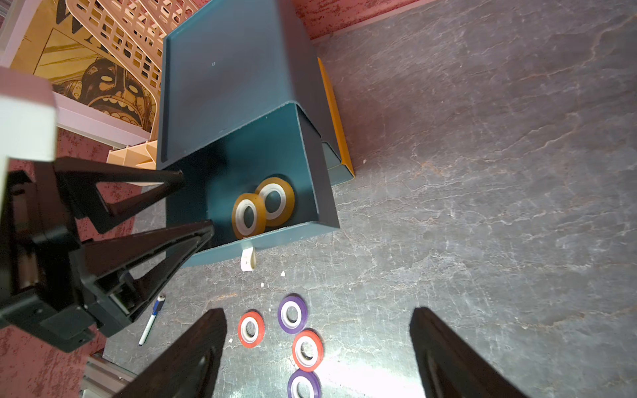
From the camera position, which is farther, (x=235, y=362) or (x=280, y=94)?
(x=235, y=362)

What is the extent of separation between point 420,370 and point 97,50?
2.406ft

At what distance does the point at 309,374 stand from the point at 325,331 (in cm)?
6.4

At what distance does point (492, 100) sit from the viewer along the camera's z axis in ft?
1.100

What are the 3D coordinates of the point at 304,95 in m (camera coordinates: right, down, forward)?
(-0.010, -0.094, 0.228)

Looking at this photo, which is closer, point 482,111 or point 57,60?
point 482,111

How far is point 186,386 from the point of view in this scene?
0.253ft

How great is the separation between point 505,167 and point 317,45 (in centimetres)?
42.9

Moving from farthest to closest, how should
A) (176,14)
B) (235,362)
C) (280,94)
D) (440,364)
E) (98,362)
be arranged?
1. (98,362)
2. (176,14)
3. (235,362)
4. (280,94)
5. (440,364)

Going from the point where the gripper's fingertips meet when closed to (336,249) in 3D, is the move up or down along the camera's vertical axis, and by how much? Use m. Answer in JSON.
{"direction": "down", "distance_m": 0.036}

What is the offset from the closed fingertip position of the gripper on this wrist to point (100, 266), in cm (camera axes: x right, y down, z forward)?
(-11.9, -1.3, 2.9)

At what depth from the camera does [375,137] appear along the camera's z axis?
0.400 metres

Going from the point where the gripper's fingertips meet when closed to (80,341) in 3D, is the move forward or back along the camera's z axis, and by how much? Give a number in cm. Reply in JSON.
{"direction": "forward", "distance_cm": 4.6}

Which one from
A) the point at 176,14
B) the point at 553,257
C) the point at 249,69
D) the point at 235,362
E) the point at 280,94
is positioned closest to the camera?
the point at 280,94

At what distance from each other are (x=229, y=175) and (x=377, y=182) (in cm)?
23.4

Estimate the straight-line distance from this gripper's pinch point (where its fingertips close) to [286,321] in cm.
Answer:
33.0

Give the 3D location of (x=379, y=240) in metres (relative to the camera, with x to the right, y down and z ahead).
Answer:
(0.105, 0.068, 0.357)

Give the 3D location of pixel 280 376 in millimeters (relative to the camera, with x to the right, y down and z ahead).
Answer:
(-56, 283, 372)

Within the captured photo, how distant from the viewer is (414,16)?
42.1 cm

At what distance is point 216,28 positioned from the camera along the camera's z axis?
27.8cm

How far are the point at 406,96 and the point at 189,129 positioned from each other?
13.62 inches

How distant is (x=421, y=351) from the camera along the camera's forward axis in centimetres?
8.8

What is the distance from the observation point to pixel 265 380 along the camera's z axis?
0.381 meters

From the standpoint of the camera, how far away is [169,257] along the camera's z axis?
173 millimetres

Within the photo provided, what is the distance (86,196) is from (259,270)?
0.304 m

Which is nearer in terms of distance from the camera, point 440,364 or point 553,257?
point 440,364

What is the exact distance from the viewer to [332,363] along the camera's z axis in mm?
345
